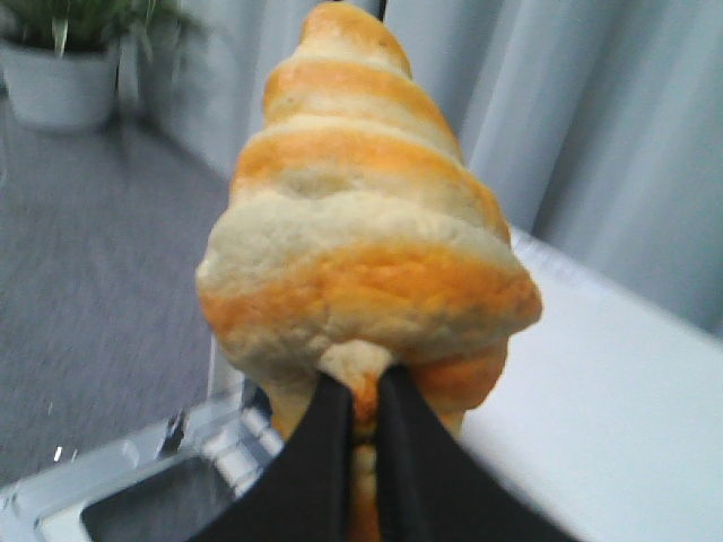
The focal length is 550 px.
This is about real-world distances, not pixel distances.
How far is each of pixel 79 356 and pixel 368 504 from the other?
0.472m

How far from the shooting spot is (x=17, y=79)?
33.47 inches

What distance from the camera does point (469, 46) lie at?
1.623 feet

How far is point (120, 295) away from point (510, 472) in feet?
1.530

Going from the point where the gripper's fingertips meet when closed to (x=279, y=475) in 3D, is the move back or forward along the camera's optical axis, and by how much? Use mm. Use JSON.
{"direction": "back", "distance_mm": 42}

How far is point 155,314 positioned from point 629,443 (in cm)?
45.3

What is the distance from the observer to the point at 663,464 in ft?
0.788

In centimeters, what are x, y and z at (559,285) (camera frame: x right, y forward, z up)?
(12.8, 36.7, -1.7)

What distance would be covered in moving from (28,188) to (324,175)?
736 millimetres

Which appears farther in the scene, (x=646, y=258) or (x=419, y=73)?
(x=419, y=73)

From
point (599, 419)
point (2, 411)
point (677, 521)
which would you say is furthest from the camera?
point (2, 411)

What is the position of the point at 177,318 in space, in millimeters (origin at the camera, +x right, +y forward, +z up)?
(-190, 559, -60)

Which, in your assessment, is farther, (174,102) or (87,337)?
(174,102)

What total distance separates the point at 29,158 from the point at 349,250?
0.835m

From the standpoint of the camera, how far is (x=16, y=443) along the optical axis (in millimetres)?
407

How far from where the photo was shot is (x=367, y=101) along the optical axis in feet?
0.425

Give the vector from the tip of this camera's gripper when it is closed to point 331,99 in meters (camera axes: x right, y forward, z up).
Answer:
(-0.009, 0.011, 0.069)

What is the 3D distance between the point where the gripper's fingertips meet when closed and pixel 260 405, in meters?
0.335

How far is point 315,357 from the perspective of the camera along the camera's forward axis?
0.104 metres

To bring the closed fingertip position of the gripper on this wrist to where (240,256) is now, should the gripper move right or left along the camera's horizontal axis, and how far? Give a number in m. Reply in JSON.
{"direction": "left", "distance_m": 0.025}

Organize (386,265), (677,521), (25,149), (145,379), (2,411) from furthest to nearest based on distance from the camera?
1. (25,149)
2. (145,379)
3. (2,411)
4. (677,521)
5. (386,265)

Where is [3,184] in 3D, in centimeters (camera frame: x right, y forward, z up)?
(-45.8, 70.5, 9.4)

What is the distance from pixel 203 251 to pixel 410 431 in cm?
62.3

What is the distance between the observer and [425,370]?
0.110 metres

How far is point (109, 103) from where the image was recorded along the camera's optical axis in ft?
3.076

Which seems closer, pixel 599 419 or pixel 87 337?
pixel 599 419

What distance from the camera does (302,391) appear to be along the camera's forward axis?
0.111m
